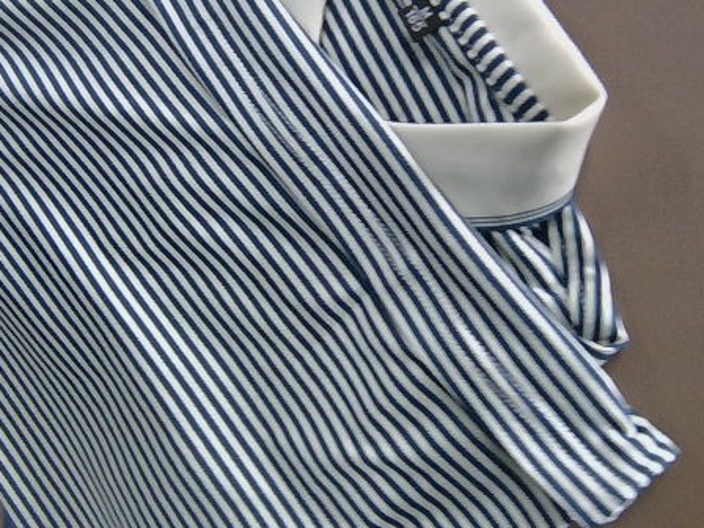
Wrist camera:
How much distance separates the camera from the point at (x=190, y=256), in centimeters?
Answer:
The point at (x=190, y=256) lies at roughly 31.8 cm from the camera.
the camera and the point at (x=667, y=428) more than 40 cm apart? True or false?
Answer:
false
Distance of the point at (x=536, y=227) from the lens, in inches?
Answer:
The range from the camera to the point at (x=536, y=227) is 10.7 in.
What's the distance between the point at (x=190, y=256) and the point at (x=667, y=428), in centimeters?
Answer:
A straight line from the point at (x=190, y=256) to the point at (x=667, y=428) would be 20.3 cm long.
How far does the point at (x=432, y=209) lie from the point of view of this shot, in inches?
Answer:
The point at (x=432, y=209) appears at a camera distance of 10.7 in.
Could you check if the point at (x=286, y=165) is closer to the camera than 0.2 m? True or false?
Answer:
false
